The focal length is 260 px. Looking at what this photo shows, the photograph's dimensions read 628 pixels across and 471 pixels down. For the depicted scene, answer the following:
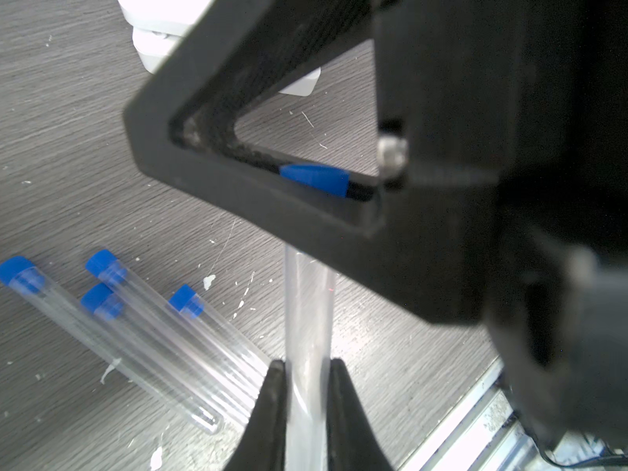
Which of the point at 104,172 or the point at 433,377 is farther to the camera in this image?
the point at 433,377

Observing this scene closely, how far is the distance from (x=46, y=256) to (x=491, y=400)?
0.364 meters

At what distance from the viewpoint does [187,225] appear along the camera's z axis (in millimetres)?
189

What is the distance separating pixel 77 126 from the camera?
17.3 cm

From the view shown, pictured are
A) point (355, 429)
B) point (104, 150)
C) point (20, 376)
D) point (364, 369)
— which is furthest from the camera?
point (364, 369)

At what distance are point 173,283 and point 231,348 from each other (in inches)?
2.35

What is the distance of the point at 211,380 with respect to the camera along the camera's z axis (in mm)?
179

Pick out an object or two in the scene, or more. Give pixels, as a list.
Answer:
- thin clear test tube (308, 310)

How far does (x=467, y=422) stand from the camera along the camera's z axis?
9.43 inches

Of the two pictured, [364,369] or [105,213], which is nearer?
[105,213]

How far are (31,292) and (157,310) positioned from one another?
7.1 centimetres

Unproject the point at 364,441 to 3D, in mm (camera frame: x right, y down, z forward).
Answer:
(11, 44, 63)

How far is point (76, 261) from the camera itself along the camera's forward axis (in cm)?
16.3

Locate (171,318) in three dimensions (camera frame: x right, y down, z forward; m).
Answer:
(-0.097, 0.053, 0.174)

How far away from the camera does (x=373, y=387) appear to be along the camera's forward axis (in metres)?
0.218

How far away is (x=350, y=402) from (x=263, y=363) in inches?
5.29

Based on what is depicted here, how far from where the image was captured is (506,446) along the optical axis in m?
0.246

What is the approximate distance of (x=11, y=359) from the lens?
0.146 metres
